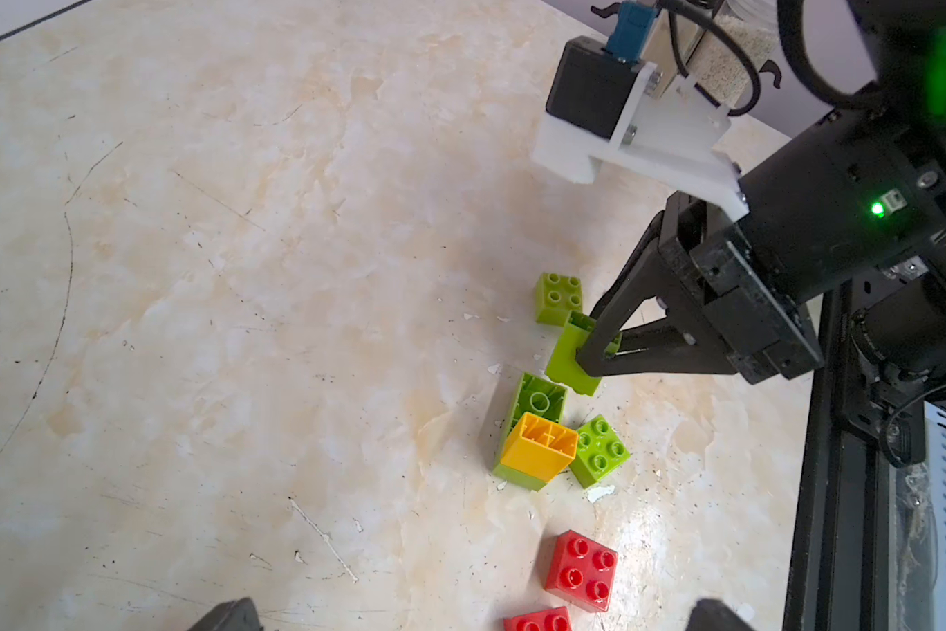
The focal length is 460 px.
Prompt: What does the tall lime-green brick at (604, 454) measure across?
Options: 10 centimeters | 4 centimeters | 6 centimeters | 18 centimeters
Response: 4 centimeters

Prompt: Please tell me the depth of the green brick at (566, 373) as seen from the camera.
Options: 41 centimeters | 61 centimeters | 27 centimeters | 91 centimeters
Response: 27 centimeters

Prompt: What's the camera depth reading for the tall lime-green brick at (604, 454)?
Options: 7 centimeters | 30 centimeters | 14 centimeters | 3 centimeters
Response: 30 centimeters

